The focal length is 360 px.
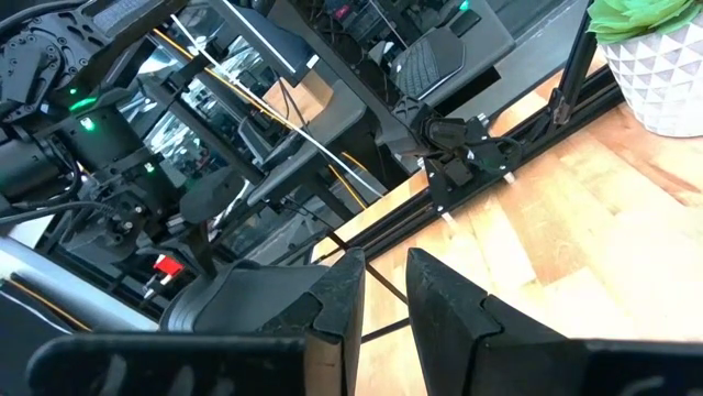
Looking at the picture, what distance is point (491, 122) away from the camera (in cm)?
65.0

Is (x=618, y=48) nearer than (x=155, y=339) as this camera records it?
No

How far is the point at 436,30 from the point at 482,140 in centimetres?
66.0

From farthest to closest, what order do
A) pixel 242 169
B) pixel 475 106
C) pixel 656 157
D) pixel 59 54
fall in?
pixel 242 169
pixel 475 106
pixel 656 157
pixel 59 54

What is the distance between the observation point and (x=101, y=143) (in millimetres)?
329

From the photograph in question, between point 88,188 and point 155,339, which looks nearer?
point 155,339

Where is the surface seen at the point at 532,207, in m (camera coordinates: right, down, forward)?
(0.226, 0.007, 0.452)

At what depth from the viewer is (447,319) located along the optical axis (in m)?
0.07

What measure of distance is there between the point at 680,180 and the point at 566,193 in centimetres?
10.6

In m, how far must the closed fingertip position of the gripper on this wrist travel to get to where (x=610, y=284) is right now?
0.31

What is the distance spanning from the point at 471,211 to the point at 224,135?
0.78 meters

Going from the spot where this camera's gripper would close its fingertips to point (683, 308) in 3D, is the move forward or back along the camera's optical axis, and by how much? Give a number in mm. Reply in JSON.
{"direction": "forward", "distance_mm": 162}

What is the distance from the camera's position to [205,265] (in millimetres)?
401

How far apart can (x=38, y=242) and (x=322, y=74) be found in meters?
4.55

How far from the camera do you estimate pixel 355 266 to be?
0.290ft

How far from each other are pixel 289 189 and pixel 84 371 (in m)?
0.99

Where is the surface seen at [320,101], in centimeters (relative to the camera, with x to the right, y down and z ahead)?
(-11.1, -32.0, 114.3)

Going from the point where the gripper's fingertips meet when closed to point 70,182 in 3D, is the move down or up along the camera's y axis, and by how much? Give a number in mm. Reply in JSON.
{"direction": "up", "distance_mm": 37}

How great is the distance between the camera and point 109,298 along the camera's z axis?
4.14 metres

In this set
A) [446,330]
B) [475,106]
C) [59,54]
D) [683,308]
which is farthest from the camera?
[475,106]

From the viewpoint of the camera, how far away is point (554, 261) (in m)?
0.38

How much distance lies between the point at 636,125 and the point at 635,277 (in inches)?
8.28

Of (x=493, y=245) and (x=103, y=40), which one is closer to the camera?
(x=103, y=40)

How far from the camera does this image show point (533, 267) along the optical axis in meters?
0.39

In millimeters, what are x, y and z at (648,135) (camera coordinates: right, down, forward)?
(334, -75, 400)

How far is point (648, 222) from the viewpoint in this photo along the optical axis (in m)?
0.33

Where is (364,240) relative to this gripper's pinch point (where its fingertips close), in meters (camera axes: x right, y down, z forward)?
(0.008, 0.053, 0.557)
